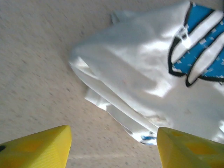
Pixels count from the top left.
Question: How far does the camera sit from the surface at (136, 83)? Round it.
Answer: 18cm.

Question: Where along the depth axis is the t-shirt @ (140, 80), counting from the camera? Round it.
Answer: 18cm.

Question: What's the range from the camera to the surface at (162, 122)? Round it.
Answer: 19cm.

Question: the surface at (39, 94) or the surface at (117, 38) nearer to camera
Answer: The surface at (117, 38).

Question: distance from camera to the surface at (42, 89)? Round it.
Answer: 22cm.

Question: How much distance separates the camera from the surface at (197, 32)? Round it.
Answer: 19cm.

